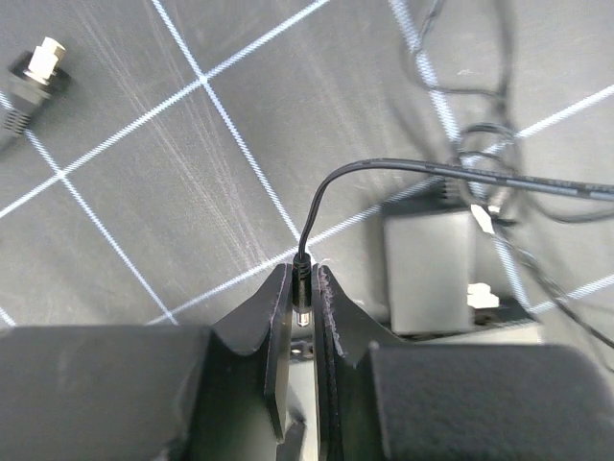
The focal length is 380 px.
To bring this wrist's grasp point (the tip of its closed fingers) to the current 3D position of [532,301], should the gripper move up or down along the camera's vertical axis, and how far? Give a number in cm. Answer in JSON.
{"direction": "down", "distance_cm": 2.7}

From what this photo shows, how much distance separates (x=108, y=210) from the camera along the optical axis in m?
0.23

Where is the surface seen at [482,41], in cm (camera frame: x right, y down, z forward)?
(8.8, -9.5, 18.8)

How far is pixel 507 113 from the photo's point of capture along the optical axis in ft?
0.65

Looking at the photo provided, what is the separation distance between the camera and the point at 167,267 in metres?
0.24

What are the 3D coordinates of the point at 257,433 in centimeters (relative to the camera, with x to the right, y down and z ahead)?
(-0.9, 3.6, 6.6)

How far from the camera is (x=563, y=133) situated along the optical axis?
20.1cm

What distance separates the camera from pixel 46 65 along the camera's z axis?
19.2cm

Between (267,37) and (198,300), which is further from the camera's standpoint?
(198,300)

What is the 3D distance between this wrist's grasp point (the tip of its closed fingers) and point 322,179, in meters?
0.08

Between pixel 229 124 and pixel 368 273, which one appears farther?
pixel 368 273

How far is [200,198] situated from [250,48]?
8.7 cm

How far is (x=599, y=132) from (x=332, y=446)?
218 mm

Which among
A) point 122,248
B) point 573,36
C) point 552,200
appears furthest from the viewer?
point 122,248

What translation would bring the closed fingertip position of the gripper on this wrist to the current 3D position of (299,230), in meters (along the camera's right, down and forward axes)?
(-0.002, -0.017, 0.077)

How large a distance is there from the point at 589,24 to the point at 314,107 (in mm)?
141

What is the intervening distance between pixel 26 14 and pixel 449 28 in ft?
0.71

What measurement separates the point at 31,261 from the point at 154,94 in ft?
0.46

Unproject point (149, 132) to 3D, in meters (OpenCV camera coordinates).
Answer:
(-0.090, -0.055, 0.211)

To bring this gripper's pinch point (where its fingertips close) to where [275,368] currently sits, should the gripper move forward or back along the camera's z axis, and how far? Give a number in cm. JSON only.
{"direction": "back", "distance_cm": 7.2}

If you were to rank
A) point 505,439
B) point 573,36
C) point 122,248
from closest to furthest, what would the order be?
1. point 505,439
2. point 573,36
3. point 122,248

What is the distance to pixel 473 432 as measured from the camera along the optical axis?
0.095 feet

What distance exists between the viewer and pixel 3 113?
0.693ft

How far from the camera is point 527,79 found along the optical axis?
0.19 m

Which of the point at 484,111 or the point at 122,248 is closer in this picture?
the point at 484,111

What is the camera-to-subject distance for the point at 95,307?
0.25 m

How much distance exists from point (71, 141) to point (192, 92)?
0.08 metres
